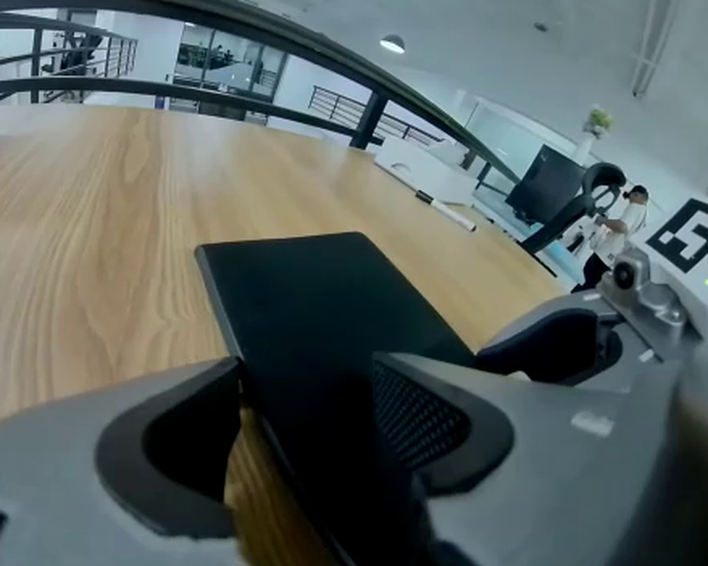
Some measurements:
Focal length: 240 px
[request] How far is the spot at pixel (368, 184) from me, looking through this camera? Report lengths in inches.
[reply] 16.9 inches.
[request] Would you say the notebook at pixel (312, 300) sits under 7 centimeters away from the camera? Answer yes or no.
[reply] No.
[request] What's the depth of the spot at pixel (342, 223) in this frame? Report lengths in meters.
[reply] 0.270 meters.
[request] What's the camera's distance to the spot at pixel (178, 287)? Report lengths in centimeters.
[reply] 12.0 centimeters.
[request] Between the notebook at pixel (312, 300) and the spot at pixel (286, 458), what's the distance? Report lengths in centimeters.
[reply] 7.3 centimeters.
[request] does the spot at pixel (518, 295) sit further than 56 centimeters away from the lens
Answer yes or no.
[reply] No.
